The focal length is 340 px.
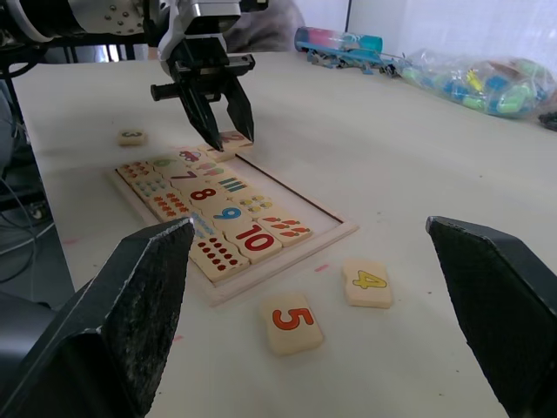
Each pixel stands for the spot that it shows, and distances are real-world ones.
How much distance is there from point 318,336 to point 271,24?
1.117 meters

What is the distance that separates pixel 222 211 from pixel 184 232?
0.562 ft

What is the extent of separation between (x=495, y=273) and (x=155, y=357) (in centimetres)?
7.5

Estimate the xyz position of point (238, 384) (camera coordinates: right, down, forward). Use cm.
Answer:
(-1.8, 8.1, 15.5)

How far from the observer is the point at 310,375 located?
16.0 centimetres

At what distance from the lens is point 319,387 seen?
156 mm

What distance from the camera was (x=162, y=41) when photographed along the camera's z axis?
12.14 inches

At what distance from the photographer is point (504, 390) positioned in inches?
2.75

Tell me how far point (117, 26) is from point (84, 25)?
0.098 feet

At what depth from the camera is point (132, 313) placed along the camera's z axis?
0.207 ft

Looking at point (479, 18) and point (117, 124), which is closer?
point (117, 124)

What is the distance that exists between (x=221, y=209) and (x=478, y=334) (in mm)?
212

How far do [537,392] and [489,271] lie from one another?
2.3 centimetres

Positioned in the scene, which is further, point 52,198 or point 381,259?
point 52,198

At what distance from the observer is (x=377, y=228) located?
0.262 metres

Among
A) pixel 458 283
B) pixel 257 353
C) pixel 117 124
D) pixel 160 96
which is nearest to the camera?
pixel 458 283

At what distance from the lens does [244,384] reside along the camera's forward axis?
0.155m

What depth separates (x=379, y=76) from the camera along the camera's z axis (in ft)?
2.423

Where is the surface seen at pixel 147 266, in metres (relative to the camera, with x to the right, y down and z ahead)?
(-0.027, 0.012, 0.070)

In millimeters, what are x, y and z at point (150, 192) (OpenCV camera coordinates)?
(-106, -13, 285)

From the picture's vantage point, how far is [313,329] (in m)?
0.181

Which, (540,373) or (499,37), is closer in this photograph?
(540,373)

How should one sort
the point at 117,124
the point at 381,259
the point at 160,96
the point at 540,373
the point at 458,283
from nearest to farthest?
1. the point at 540,373
2. the point at 458,283
3. the point at 381,259
4. the point at 160,96
5. the point at 117,124
